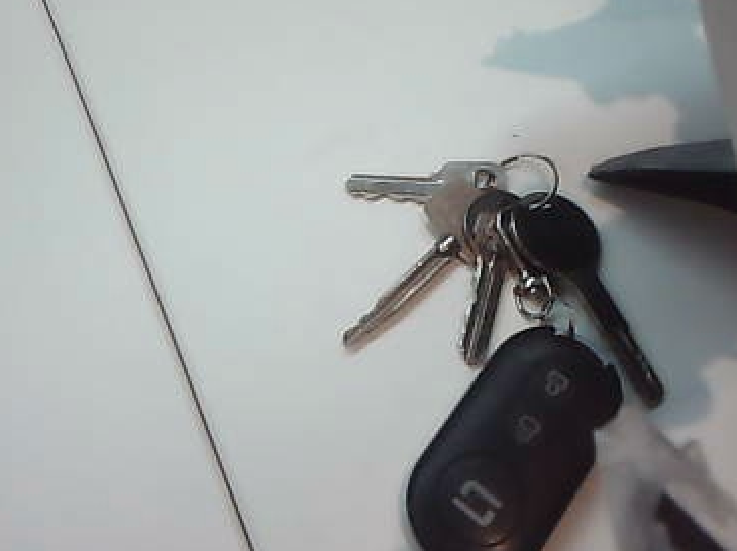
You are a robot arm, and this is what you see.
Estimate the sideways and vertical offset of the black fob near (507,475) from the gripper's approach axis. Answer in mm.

Right by 46 mm, down by 100 mm.

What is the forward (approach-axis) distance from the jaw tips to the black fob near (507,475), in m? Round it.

~0.09 m.

